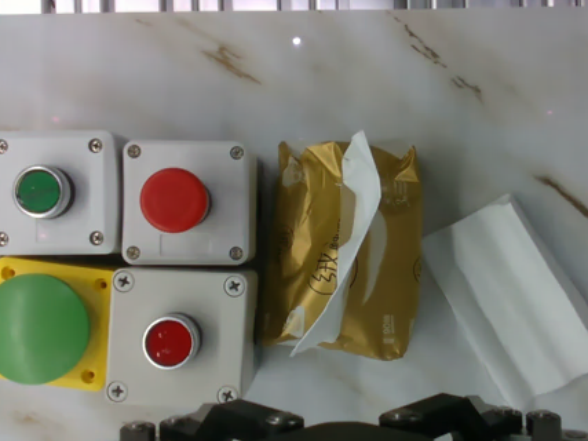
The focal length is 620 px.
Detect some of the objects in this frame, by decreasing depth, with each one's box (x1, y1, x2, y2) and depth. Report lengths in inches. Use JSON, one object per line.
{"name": "gold tissue pack", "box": [262, 142, 423, 360], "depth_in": 15.0}
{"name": "white folded tissue", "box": [288, 131, 381, 357], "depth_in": 13.3}

